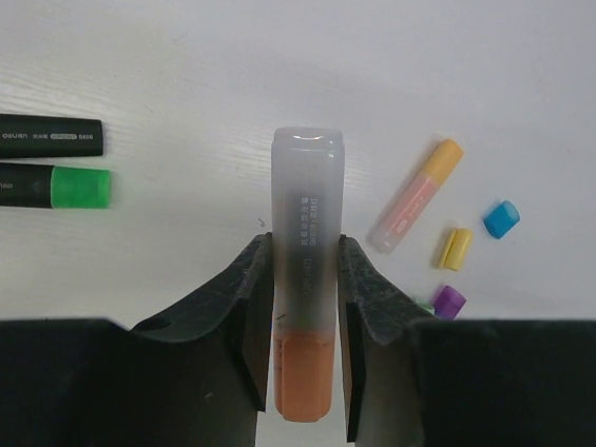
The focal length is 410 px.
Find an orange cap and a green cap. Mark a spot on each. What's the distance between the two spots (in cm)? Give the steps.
Orange cap: at (448, 153), depth ~ 36.4 cm
Green cap: at (82, 189), depth ~ 25.9 cm
Offset across the image ~ 26.5 cm
Depth offset = 36.4 - 25.9 = 10.5 cm
Distance = sqrt(offset across the image**2 + depth offset**2) = sqrt(26.5**2 + 10.5**2) = 28.5 cm
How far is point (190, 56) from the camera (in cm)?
29.3
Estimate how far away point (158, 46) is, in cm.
28.4
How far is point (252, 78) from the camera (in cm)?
31.1
